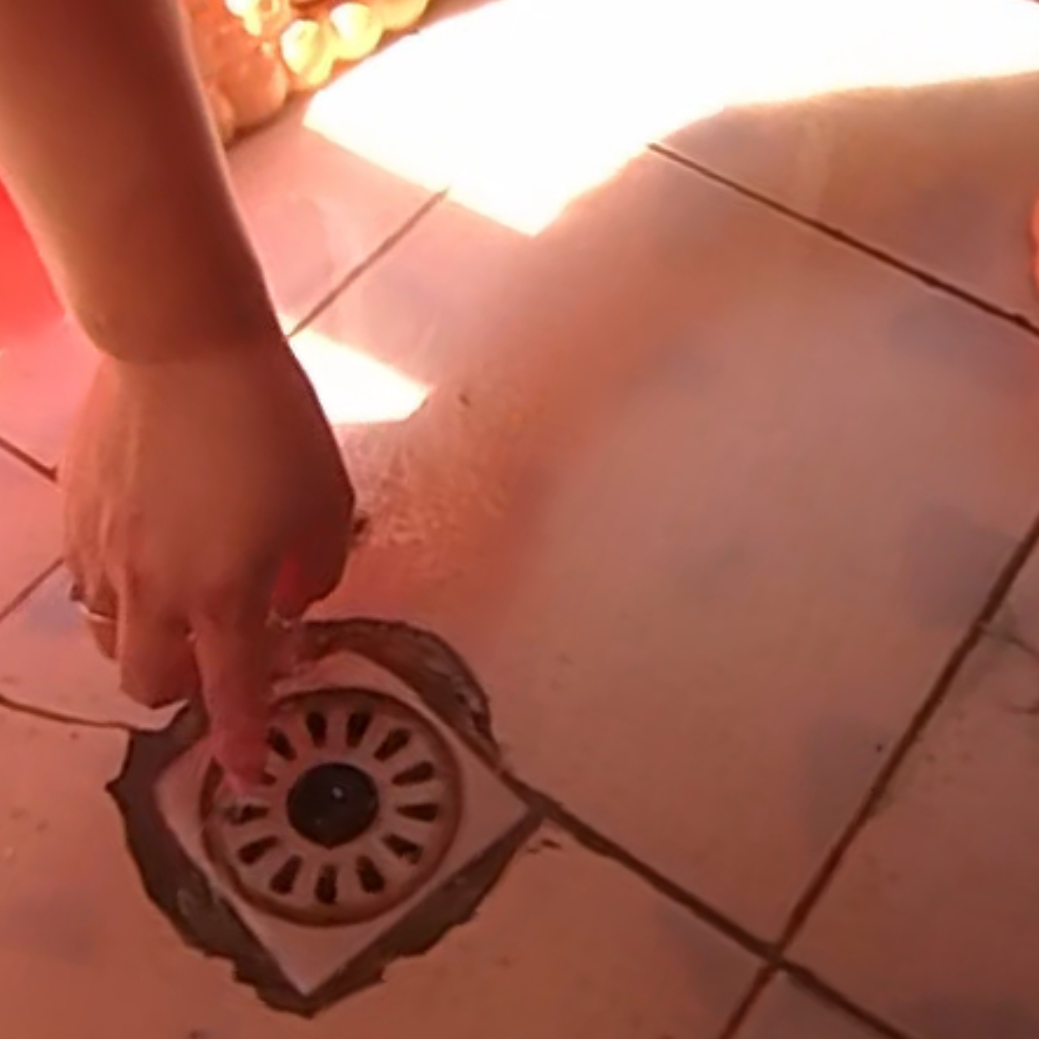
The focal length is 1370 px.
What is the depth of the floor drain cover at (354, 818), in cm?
47.2
